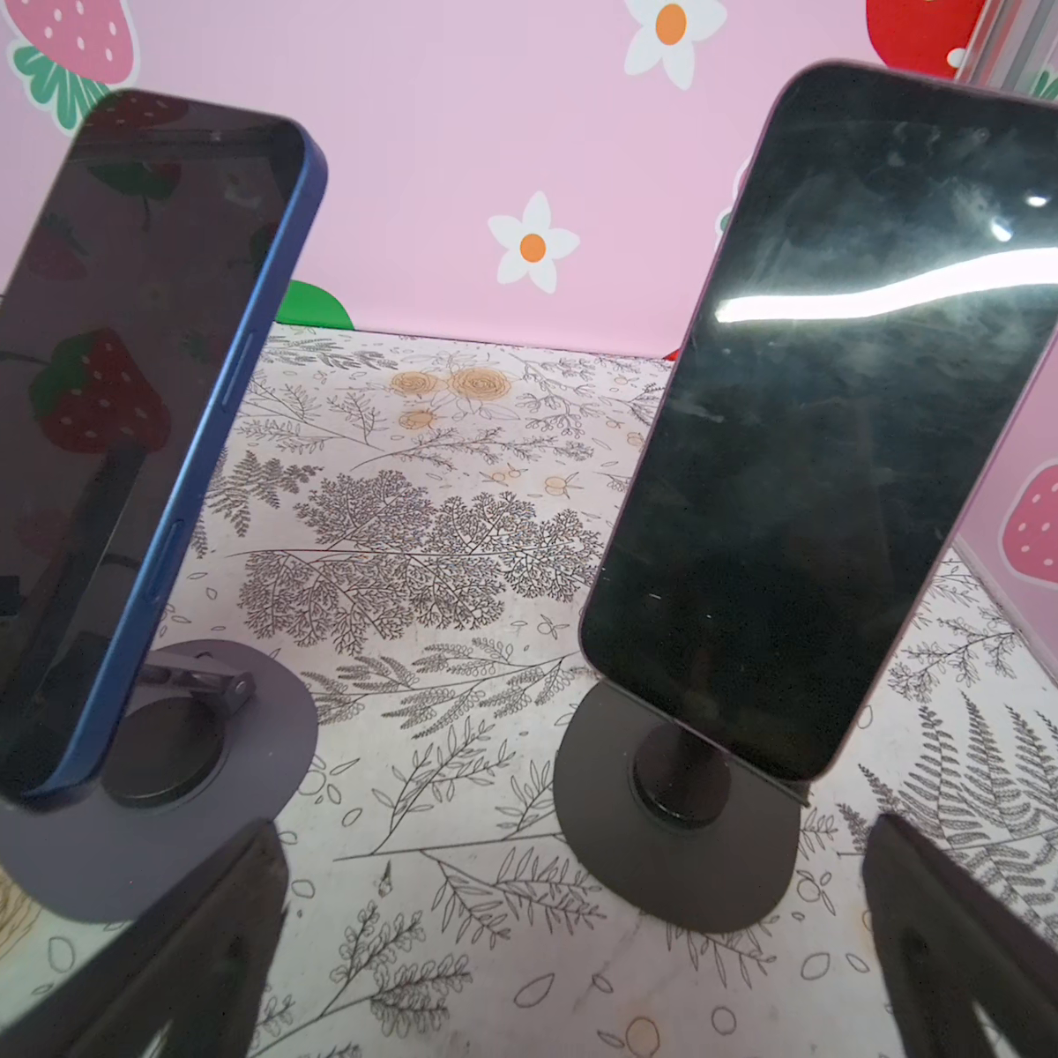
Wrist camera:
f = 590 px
How much distance separates the camera from the stand @ <675, 824>? It's 190 millimeters away.
For my lab report, what is the width of the phone @ <928, 204>? Probably around 69 millimeters.
